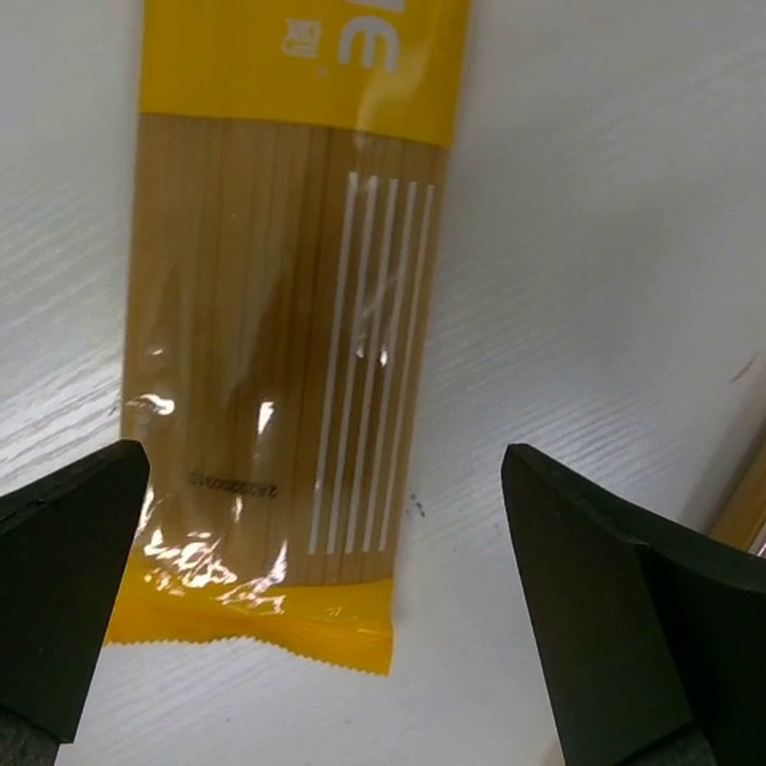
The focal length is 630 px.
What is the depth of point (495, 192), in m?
0.191
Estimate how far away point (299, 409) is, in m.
0.177
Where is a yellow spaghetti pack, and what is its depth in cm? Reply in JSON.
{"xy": [286, 319], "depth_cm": 17.3}
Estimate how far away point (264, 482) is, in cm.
17.9
